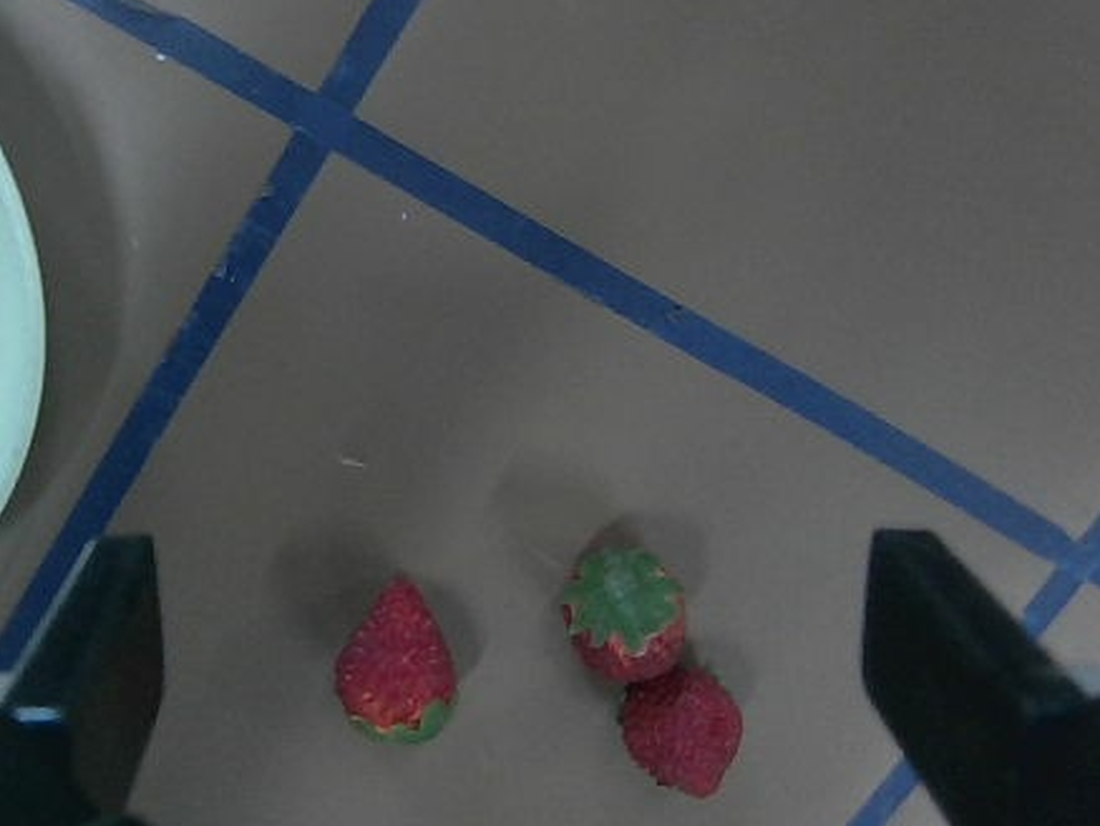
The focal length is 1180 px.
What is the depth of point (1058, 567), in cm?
32.1
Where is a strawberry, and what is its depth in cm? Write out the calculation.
Location: (393, 666)
Endpoints: (362, 730), (436, 625)
Size in the image = √((436 - 362)² + (730 - 625)²) = 128 px
Real size ≈ 3.1 cm
Distance = focal length · real size / size in the image = 1180 · 3.1 / 128 = 28.6 cm
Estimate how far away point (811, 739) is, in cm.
33.4
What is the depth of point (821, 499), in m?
0.312
